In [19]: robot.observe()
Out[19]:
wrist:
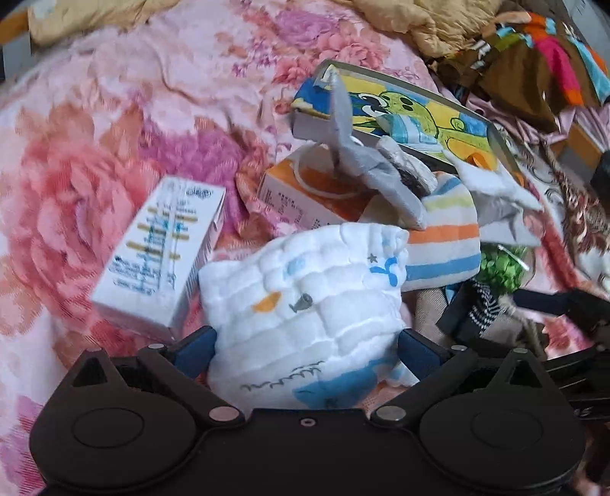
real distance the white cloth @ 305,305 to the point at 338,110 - 11 cm
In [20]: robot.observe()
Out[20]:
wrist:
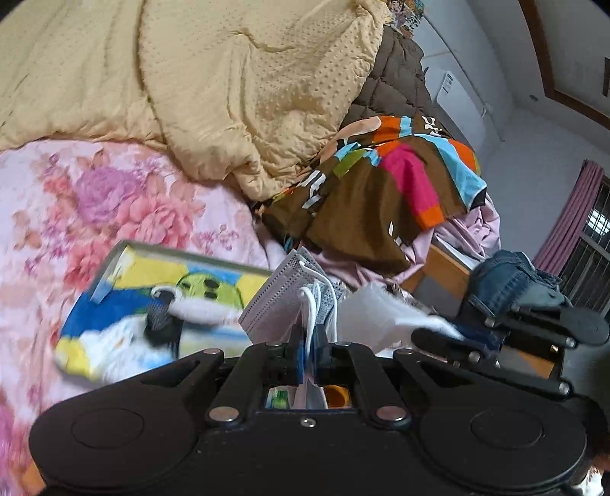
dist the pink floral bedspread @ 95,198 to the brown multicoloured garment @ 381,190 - 51 cm
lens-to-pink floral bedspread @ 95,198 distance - 37 cm
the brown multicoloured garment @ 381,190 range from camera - 50 cm
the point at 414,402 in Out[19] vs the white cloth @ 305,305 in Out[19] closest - The point at 414,402 in Out[19]
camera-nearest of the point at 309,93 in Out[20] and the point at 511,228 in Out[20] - The point at 309,93 in Out[20]
